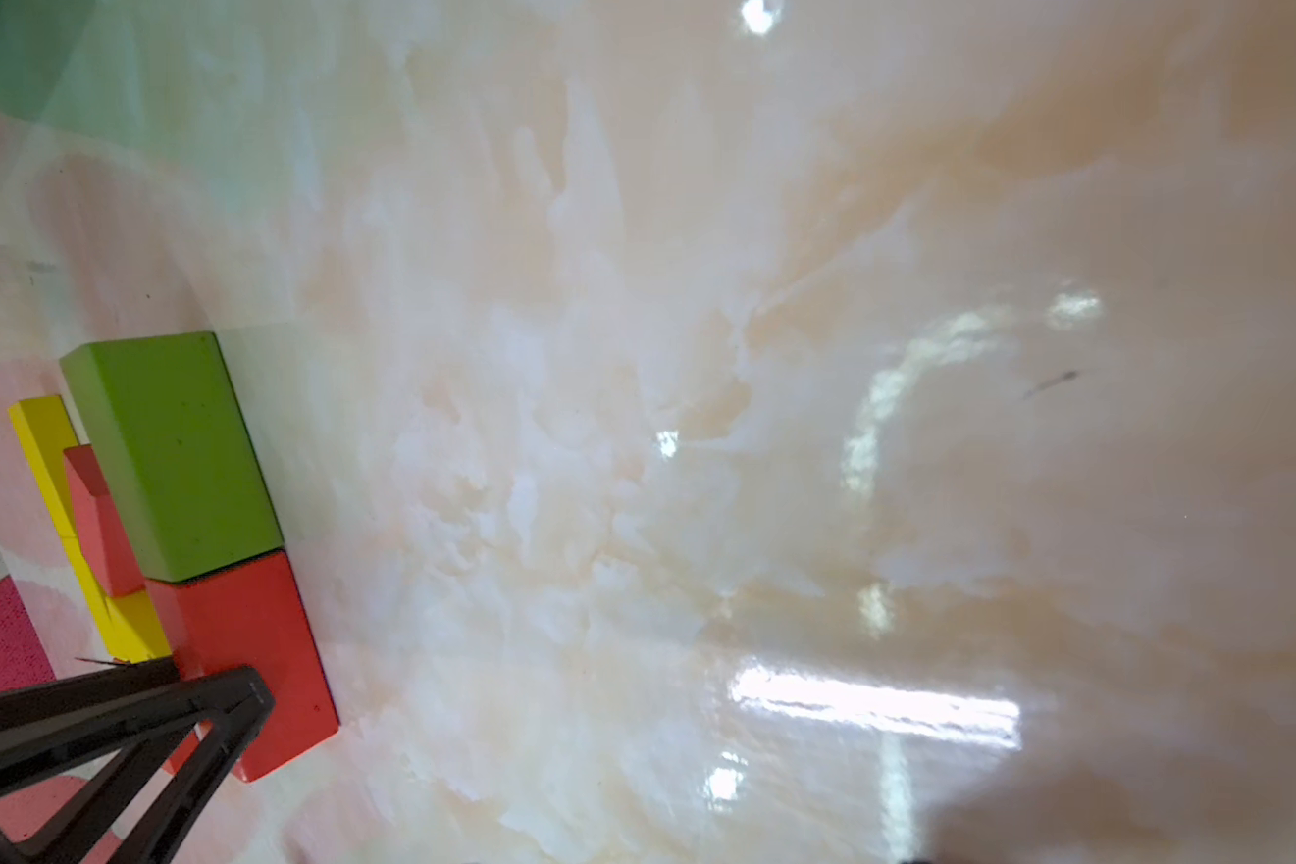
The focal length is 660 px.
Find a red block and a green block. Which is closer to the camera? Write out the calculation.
Red block: at (109, 564), depth: about 28.8 cm
Green block: at (155, 400), depth: about 17.4 cm
Depths: 17.4 < 28.8
Answer: green block
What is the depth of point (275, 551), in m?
0.20
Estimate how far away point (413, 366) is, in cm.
14.2
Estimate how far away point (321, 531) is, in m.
0.19
